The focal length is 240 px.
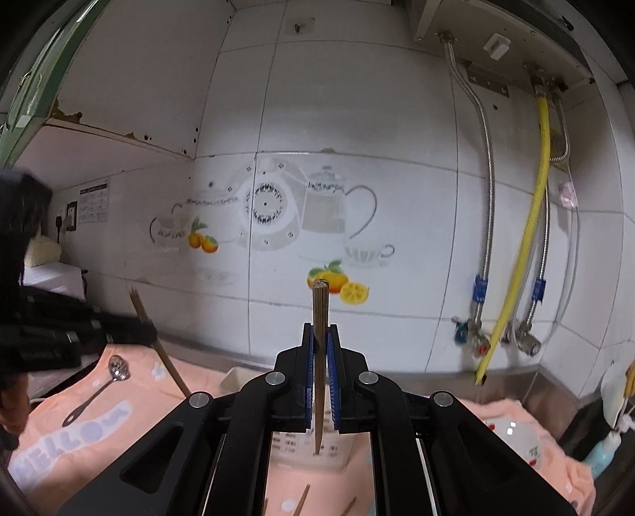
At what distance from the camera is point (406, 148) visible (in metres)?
0.331

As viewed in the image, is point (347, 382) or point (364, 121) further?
point (364, 121)

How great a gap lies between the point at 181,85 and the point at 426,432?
483 mm

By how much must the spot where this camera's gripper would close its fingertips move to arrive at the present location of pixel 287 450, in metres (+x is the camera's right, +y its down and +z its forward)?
(-0.043, 0.224, 0.151)

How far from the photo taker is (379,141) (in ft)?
1.096

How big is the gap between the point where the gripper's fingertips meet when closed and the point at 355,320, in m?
0.274

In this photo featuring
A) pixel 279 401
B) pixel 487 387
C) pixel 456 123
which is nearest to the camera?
pixel 279 401

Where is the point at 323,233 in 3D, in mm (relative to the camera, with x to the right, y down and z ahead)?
(10, -55, 372)

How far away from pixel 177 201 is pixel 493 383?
71.2 cm

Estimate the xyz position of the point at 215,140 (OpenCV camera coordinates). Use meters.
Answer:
(-0.178, -0.228, 0.361)

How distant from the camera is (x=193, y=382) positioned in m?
0.401

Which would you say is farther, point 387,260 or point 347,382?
point 387,260

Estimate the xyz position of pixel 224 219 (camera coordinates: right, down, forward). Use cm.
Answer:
(-15.5, -8.5, 38.6)

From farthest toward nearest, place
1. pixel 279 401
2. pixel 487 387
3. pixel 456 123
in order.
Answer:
pixel 487 387
pixel 456 123
pixel 279 401

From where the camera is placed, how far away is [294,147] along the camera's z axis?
1.151 ft

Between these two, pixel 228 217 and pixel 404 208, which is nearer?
pixel 404 208

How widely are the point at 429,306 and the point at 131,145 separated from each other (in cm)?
52.0

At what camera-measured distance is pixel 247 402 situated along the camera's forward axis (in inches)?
2.58

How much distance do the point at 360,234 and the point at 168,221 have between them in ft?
1.158

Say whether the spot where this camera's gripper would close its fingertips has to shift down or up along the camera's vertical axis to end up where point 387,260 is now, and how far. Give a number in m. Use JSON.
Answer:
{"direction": "up", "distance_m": 0.051}

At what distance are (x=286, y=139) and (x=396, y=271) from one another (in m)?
0.274

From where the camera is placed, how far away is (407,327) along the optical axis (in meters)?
0.384

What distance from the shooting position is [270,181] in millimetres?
365

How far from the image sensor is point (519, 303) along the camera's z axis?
0.327m

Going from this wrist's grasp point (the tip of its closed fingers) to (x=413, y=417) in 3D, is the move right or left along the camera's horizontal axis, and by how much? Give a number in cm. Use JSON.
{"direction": "right", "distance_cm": 3.0}

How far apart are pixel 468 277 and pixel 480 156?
8.31 inches

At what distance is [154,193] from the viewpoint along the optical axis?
1.283 ft
